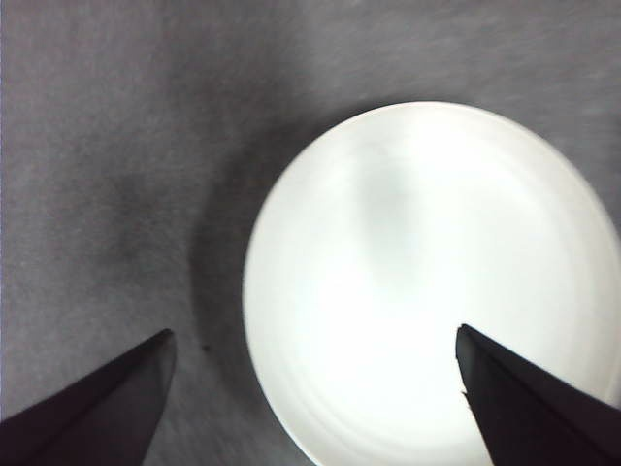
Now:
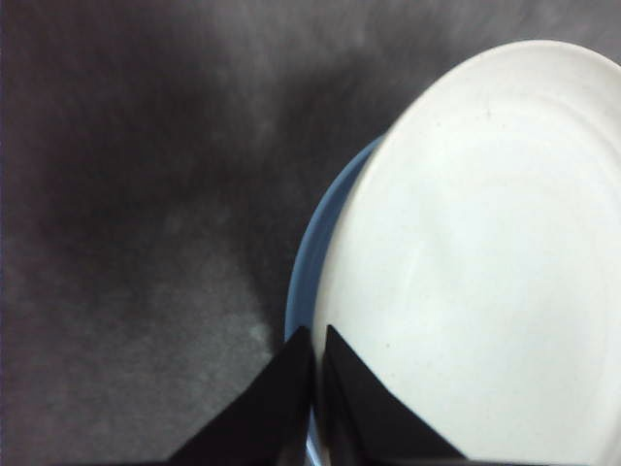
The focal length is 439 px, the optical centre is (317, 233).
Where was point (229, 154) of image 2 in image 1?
out of view
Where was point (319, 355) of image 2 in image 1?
on the gripper
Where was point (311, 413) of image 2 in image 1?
on the gripper
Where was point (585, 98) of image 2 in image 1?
out of view
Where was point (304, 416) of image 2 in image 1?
on the gripper
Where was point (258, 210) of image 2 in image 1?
out of view
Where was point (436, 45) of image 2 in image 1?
out of view
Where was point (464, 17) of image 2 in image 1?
out of view
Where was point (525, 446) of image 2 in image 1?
out of view
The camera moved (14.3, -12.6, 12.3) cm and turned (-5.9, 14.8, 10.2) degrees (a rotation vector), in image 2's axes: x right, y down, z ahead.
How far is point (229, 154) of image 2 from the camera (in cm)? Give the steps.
Match in image 1: out of view, so can't triangulate
Depth by eye ≈ 19.1 cm
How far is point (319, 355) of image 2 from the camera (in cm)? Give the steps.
Match in image 1: it moves with the camera, so can't triangulate
Depth by eye ≈ 10.9 cm
